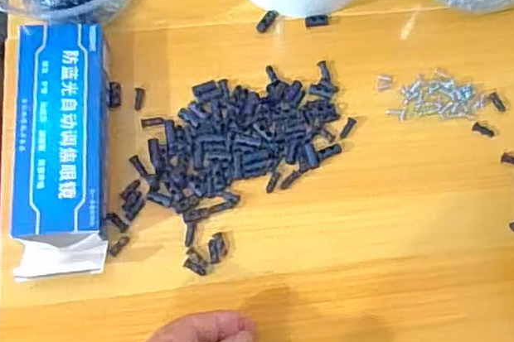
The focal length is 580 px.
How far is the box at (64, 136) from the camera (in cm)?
40.2
